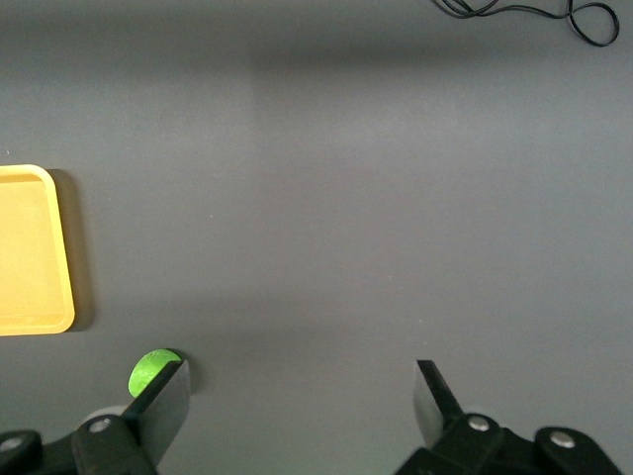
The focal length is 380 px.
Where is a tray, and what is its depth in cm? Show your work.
Position in the image: (31, 247)
Edge pixels: (38, 166), (38, 334)
Size in pixels = 334 - 166 = 168 px
Real size ≈ 26.7 cm
Distance from the camera = focal length * real size / size in pixels = 380 * 26.7 / 168 = 60.4 cm
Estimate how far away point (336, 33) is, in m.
0.551
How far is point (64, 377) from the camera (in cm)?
64.3
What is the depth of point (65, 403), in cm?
64.9
